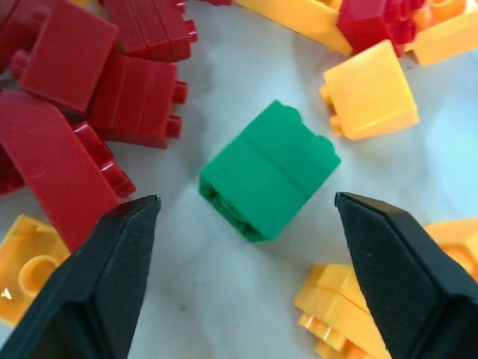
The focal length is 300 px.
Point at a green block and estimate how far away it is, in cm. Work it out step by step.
Position in the image: (269, 170)
Edges: (225, 218), (307, 128)
Size in the image = √((307 - 225)² + (218 - 128)²) = 122 px
Physical size ≈ 4.5 cm
Depth = focal length · physical size / size in the image = 300 · 4.5 / 122 = 11.1 cm
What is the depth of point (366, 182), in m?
0.130
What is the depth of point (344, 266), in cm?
10.2
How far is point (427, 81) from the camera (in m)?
0.148
